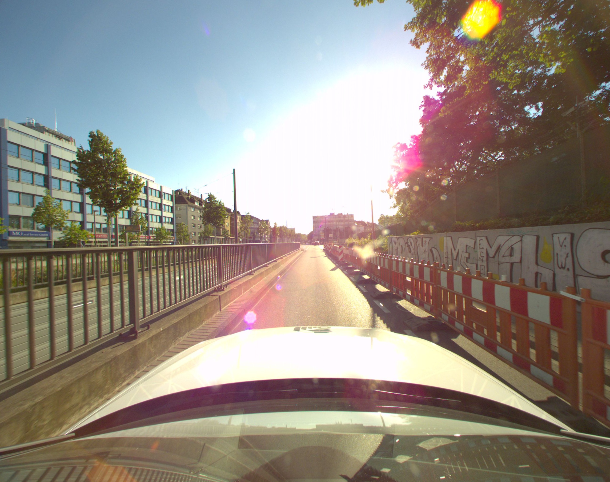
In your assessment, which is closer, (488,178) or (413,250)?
(488,178)

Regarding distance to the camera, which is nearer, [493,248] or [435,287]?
[435,287]

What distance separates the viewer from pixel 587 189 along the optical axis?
549 centimetres

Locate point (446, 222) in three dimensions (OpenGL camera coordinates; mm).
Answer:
(6842, 847, -11405)

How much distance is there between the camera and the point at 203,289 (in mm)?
4239

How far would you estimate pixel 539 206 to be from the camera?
6.64 m

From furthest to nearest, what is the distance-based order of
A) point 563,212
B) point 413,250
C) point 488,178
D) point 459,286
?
point 413,250 → point 488,178 → point 563,212 → point 459,286

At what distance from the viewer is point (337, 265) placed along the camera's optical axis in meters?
14.3

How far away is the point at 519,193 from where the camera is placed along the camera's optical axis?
7277 millimetres

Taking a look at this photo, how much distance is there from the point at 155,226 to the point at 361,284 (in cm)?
6591

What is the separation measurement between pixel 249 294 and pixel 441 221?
10634mm

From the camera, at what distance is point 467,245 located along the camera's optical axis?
7194 mm

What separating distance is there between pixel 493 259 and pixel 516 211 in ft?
8.08

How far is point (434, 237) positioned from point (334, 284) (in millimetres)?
4589

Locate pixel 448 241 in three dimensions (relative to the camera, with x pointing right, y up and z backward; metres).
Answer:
(4.98, -0.05, -8.14)

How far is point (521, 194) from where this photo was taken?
23.6 feet

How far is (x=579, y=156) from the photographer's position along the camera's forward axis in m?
5.61

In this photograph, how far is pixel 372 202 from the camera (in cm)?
1848

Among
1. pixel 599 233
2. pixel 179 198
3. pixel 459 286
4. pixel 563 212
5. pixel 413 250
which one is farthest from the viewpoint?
pixel 179 198

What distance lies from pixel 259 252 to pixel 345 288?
143 inches

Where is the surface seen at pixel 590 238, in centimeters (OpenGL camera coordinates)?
(490, 1, -397)

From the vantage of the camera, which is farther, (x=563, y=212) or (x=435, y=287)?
(x=563, y=212)

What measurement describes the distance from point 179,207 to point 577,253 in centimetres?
8500
